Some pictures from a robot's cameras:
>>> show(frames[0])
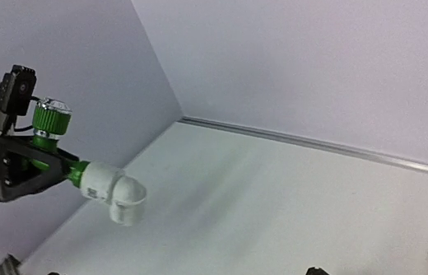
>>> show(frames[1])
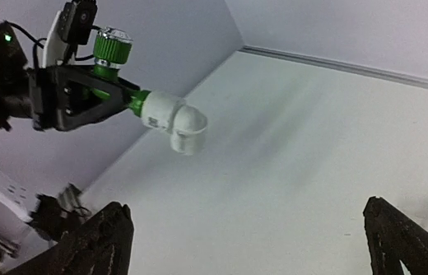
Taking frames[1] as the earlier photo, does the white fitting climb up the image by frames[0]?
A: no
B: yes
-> A
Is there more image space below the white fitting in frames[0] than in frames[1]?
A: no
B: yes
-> A
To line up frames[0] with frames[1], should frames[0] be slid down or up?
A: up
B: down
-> A
